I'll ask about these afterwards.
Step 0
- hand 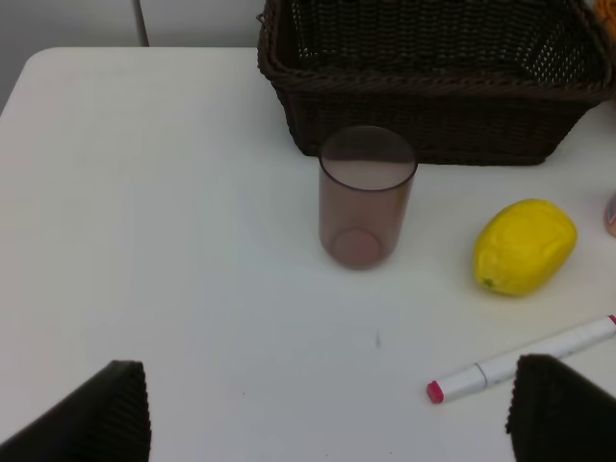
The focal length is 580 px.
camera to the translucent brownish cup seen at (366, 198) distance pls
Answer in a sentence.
The distance from the camera to the translucent brownish cup seen at (366, 198) is 38.3 centimetres.
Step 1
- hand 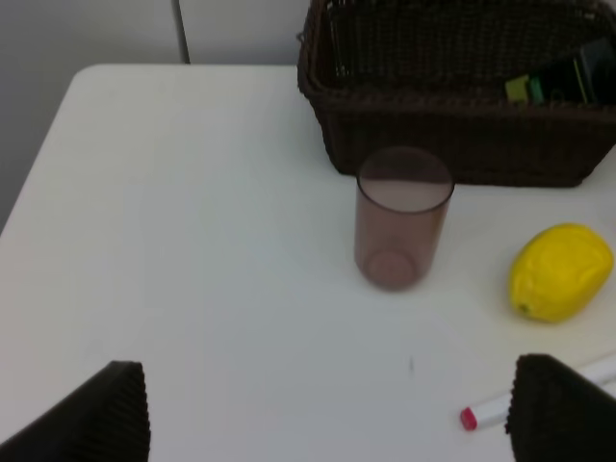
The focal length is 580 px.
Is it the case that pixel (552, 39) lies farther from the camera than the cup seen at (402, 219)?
Yep
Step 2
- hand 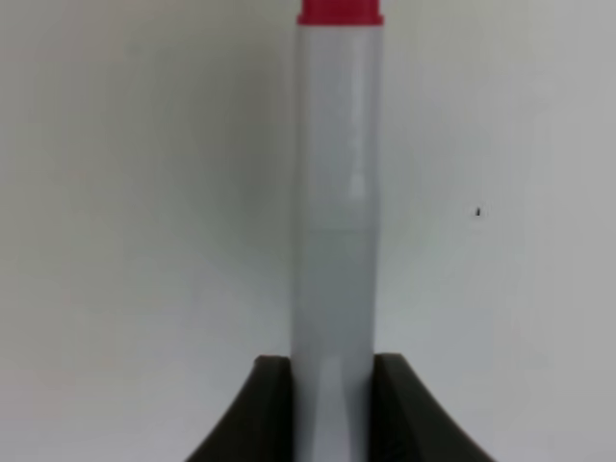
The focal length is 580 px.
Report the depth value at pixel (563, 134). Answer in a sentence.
Along the camera's viewing axis, pixel (563, 134) is 13.2 centimetres out.
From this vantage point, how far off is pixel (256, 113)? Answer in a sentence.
In this image, the depth of pixel (256, 113) is roughly 12.8 centimetres.
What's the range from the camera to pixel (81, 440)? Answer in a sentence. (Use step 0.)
In camera coordinates, pixel (81, 440) has a depth of 9.2 centimetres.
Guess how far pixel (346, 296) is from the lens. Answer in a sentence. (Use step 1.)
The image puts pixel (346, 296) at a depth of 46.5 centimetres.
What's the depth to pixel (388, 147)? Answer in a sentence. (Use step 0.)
Pixel (388, 147) lies at roughly 40.5 centimetres from the camera.
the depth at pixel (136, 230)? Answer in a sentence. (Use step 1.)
Pixel (136, 230) lies at roughly 50.9 centimetres from the camera.
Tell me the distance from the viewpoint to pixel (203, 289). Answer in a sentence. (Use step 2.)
The distance from the camera to pixel (203, 289) is 14.3 centimetres.
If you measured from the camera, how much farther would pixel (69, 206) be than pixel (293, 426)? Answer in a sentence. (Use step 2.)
From the camera, pixel (69, 206) is more distant than pixel (293, 426) by 2.2 centimetres.
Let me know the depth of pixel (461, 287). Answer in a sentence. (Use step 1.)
Pixel (461, 287) has a depth from the camera of 47.2 centimetres.
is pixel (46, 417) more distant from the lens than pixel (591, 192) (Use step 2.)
Yep
